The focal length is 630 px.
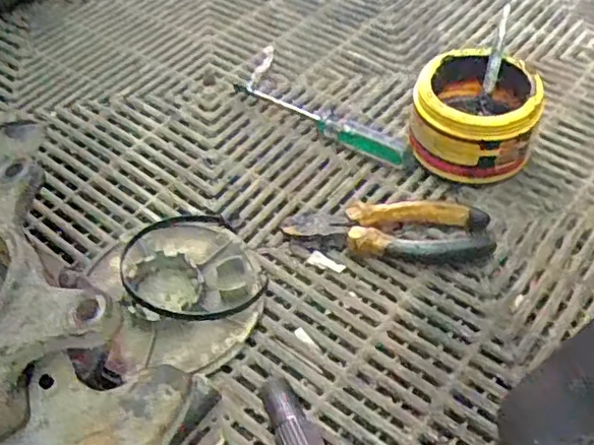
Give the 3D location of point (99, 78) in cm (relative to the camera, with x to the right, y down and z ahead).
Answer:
(-18.9, -13.8, 60.7)

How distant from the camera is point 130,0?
27.20 inches

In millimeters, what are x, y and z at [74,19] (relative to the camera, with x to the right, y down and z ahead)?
(-229, -209, 654)

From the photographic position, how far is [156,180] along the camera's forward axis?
1.780 feet

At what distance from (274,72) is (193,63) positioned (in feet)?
0.265

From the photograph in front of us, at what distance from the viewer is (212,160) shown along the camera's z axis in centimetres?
55.7

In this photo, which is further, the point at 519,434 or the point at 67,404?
the point at 67,404

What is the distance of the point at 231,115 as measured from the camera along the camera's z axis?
58.5 centimetres

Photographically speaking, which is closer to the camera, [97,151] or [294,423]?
[294,423]

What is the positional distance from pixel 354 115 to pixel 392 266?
16.8 cm

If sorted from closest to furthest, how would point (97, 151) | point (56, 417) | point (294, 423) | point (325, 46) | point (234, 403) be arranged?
point (56, 417)
point (294, 423)
point (234, 403)
point (97, 151)
point (325, 46)

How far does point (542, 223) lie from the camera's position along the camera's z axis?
1.657 feet

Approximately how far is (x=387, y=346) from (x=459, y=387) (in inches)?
2.17

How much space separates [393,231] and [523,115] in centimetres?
13.3

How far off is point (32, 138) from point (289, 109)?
9.57 inches

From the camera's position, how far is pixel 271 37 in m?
0.667

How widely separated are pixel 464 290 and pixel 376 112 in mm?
204

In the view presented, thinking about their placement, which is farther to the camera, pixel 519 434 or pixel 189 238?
pixel 189 238

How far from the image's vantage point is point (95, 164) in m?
0.552

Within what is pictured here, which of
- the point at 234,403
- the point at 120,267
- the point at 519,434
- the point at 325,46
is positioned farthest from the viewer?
the point at 325,46

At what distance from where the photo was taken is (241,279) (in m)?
0.473

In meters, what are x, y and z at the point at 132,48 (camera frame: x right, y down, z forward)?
(-0.164, -0.174, 0.633)

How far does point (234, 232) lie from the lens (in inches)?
19.80
